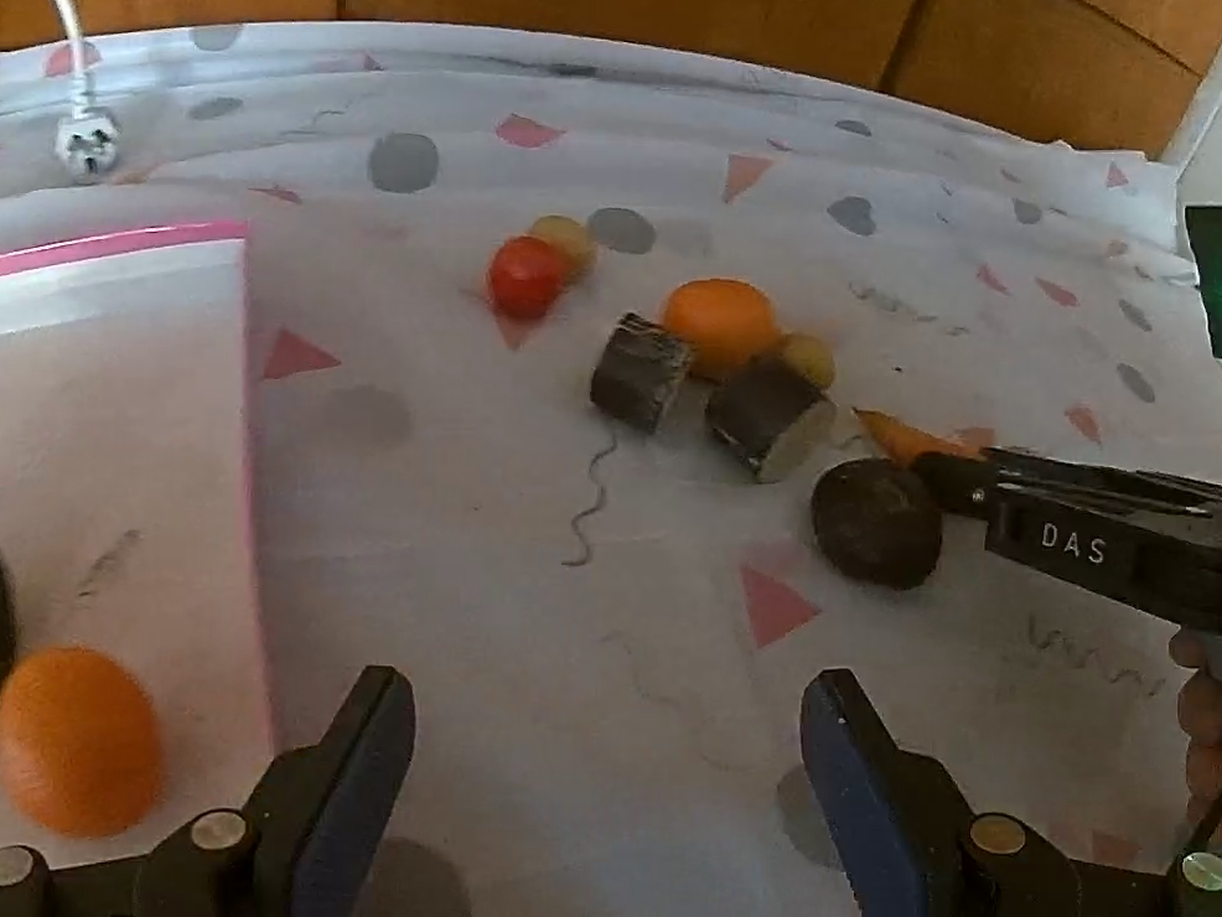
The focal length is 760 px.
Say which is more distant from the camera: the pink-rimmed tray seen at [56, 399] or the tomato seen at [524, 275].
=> The tomato.
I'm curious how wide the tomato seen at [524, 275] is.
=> 2.7 centimetres.
